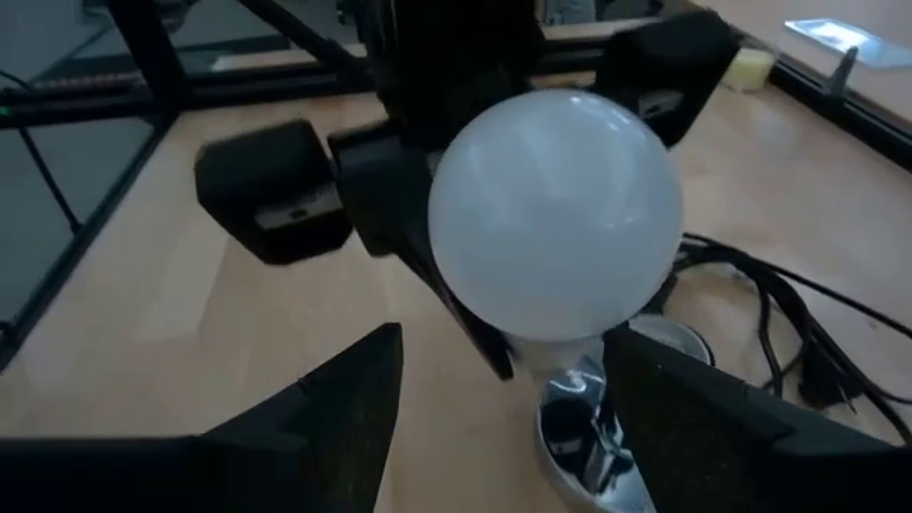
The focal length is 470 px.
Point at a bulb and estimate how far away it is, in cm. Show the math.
Location: (556, 201)
Opposite edges: (429, 215), (680, 215)
Apparent size = 680 - 429 = 251 px
Actual size: about 5.3 cm
Depth = focal length * actual size / apparent size = 470 * 5.3 / 251 = 9.9 cm
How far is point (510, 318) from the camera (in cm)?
10.0
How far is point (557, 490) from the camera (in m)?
0.23
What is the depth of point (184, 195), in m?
0.44
